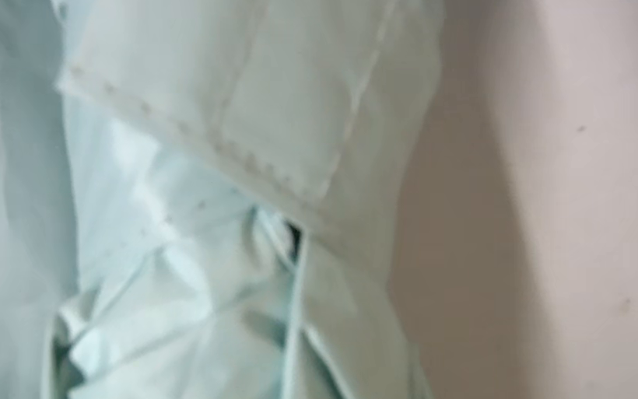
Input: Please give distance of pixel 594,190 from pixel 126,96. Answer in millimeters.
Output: About 79 mm
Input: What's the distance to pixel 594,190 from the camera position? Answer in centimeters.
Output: About 10.0 cm
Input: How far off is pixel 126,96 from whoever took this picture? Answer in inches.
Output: About 2.3 in
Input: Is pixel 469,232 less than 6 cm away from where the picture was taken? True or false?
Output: False
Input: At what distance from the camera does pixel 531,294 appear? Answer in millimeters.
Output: About 101 mm
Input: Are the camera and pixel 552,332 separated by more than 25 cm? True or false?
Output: False
